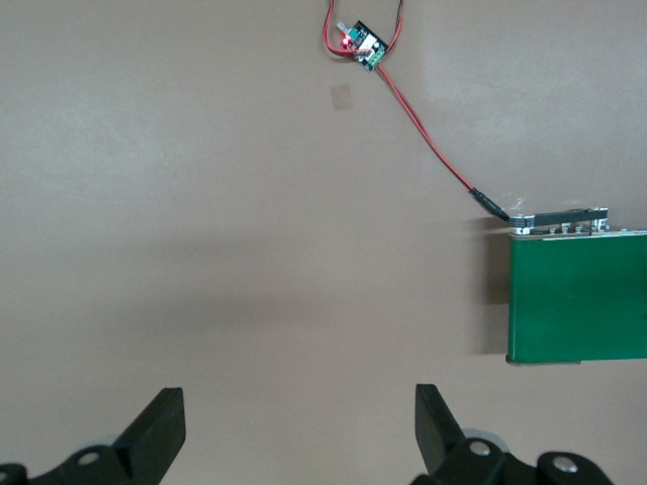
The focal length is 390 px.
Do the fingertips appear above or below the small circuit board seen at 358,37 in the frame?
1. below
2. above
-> 1.
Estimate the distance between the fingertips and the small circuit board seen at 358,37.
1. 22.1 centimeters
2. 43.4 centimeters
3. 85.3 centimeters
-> 2.
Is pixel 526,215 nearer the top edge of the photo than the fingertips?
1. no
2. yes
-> 2.
